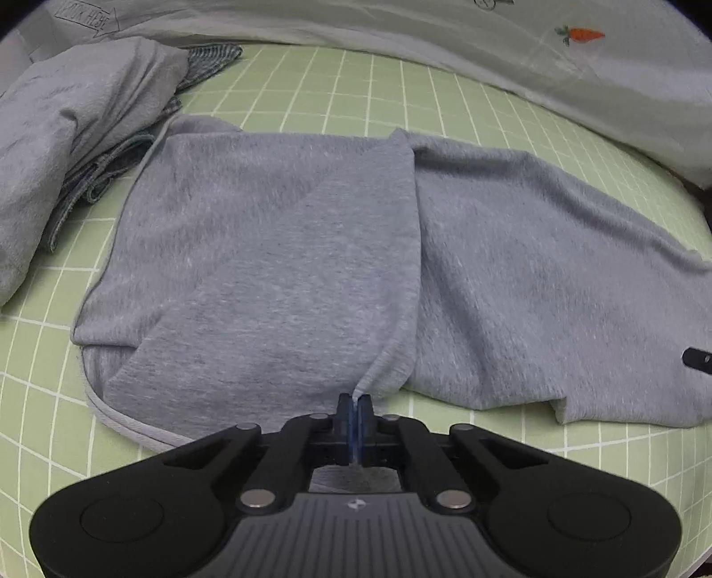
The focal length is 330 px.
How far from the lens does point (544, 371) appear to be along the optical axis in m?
0.176

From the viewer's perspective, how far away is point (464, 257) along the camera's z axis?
0.678 ft

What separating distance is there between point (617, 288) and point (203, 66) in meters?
0.517

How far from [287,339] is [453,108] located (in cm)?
32.4

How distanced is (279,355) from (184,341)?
0.052 m

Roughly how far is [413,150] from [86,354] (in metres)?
0.275

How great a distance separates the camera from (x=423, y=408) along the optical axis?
0.179 metres

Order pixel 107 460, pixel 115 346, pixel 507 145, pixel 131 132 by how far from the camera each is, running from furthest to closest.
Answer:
1. pixel 507 145
2. pixel 131 132
3. pixel 115 346
4. pixel 107 460

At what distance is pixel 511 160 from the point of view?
24.8cm

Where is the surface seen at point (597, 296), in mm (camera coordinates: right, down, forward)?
(207, -21, 225)

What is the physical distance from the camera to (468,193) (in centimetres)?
24.0

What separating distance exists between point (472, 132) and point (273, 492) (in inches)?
14.04

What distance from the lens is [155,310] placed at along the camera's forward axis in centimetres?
17.3

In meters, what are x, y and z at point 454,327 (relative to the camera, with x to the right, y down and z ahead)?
(0.061, 0.003, 0.193)

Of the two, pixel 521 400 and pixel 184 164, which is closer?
pixel 521 400

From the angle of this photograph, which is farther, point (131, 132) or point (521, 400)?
point (131, 132)

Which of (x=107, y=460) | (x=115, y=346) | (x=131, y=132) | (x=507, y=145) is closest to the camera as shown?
(x=107, y=460)

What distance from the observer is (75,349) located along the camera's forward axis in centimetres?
16.3

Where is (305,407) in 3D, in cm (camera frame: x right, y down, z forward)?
(-2.4, 4.2, 15.6)

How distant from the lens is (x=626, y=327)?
0.719 ft

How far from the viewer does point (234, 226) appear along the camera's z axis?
0.680ft

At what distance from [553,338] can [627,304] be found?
0.391 ft
